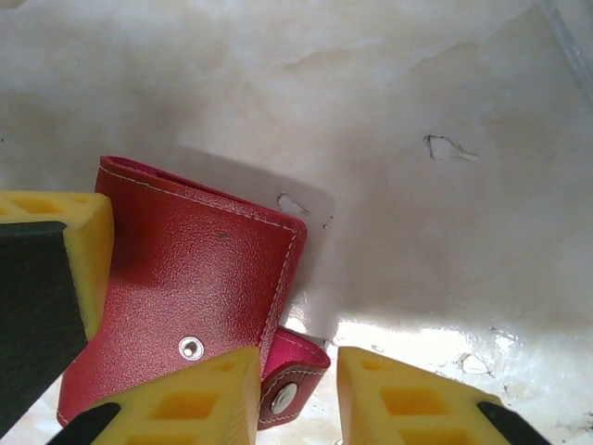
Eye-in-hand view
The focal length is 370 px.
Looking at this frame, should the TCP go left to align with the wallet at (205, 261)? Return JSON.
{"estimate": true}

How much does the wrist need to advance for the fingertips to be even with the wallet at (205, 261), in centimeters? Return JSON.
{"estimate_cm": 3.0}

